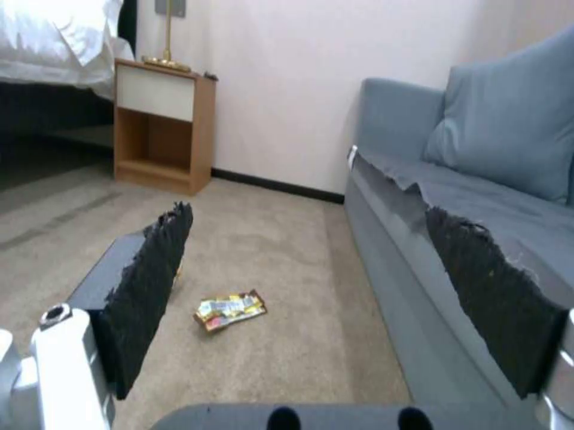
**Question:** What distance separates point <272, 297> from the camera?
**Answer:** 2.8 ft.

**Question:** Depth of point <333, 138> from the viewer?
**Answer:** 5.7 ft.

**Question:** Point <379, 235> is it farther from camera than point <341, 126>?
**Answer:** No.

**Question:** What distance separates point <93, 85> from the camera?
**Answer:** 4.2 ft.

